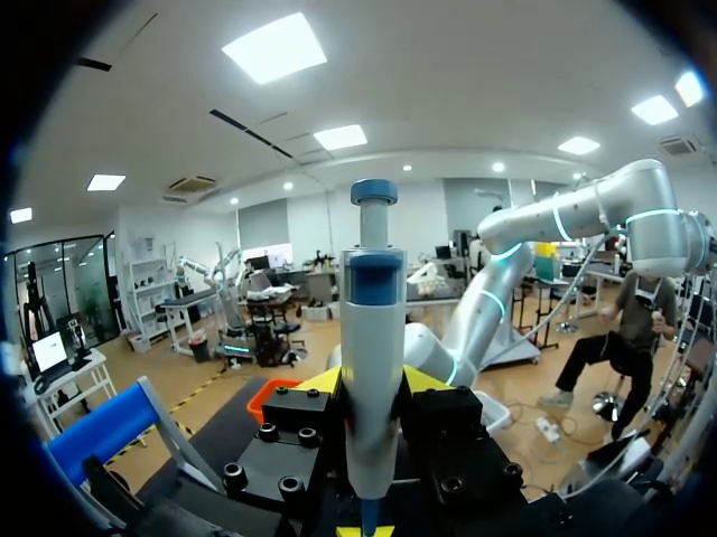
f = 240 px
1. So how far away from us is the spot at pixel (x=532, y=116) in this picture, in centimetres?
approx. 183.0 centimetres
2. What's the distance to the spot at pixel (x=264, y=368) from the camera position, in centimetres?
approx. 226.0 centimetres
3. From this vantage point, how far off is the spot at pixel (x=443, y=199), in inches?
approx. 193.4 inches
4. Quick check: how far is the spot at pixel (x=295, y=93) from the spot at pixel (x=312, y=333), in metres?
approx. 2.965 metres
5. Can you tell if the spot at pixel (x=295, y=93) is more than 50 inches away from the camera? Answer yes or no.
yes
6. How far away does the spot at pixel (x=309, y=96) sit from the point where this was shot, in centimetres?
approx. 166.6 centimetres
